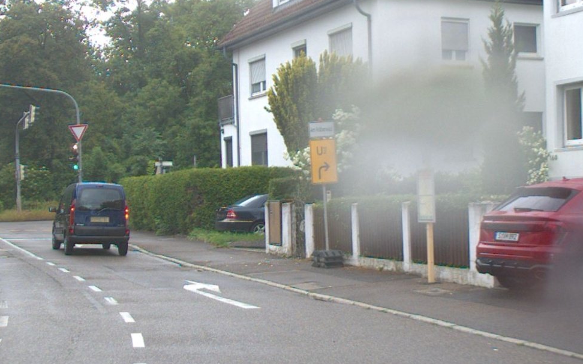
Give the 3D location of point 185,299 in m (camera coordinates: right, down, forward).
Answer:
(-1.61, 1.71, 14.79)

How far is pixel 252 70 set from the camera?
132 feet

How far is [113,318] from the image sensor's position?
40.4 ft

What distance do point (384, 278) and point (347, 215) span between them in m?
3.35

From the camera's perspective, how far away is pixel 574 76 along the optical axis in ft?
74.5

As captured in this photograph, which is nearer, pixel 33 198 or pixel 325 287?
pixel 325 287

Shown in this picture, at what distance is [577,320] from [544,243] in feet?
5.54

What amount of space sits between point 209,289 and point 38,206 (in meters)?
44.4

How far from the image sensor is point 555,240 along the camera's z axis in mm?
13048

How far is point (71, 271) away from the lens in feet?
65.0

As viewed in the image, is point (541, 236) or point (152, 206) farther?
point (152, 206)

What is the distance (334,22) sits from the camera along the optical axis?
3332 centimetres

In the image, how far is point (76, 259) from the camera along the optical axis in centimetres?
2432

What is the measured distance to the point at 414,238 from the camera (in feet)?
58.5

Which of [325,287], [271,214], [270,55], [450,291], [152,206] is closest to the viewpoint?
[450,291]

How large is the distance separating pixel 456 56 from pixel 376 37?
10.0ft

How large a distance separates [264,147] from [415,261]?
21.7 meters

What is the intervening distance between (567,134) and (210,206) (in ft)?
41.0

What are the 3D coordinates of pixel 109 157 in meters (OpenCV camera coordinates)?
(-12.25, -1.57, 65.75)

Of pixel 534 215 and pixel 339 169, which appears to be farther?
pixel 339 169

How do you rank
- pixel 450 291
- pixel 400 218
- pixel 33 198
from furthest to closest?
pixel 33 198
pixel 400 218
pixel 450 291

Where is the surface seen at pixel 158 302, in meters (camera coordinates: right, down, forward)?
(-1.93, 1.67, 14.12)

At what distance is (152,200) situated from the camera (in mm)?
34641
